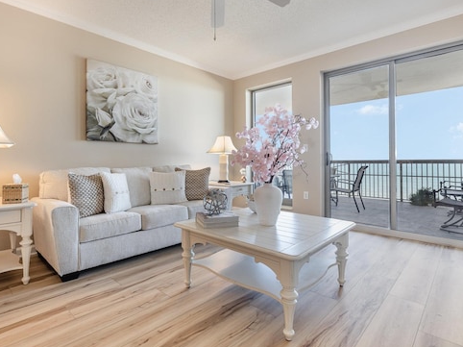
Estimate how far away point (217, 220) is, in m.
1.826
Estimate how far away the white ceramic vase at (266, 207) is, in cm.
183.3
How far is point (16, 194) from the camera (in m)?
2.018
